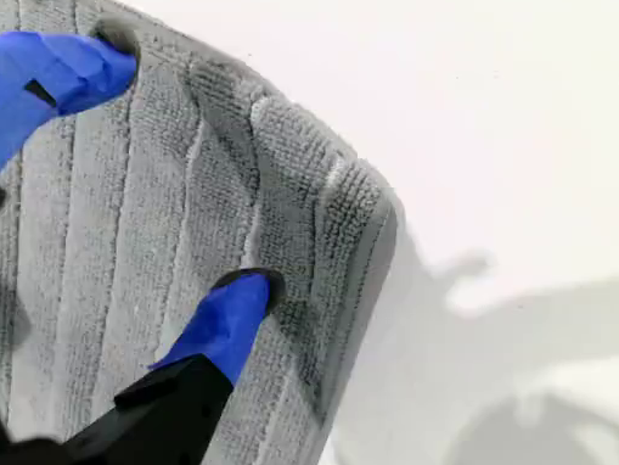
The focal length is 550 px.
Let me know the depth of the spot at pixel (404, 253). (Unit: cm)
Depth: 15.7 centimetres.

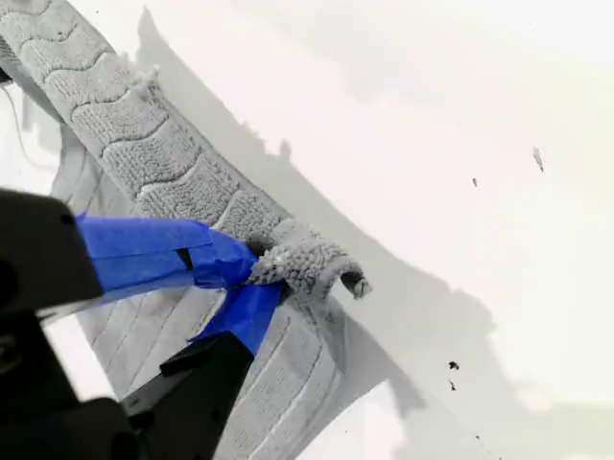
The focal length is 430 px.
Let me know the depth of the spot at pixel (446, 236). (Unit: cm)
Depth: 18.2 centimetres.

